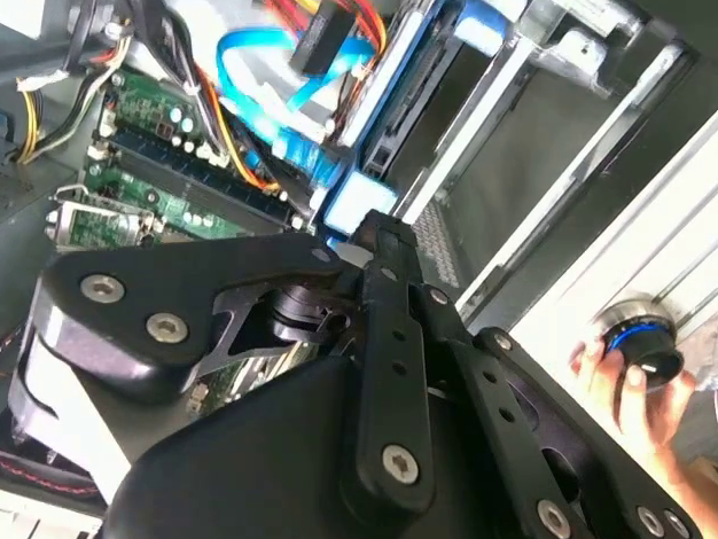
the camera and pixel (x=204, y=466) less than 3 centimeters apart?
No

How far does the camera sit from pixel (x=582, y=201)?
17.6 centimeters

Find the depth of pixel (x=340, y=118).
25.1 centimeters

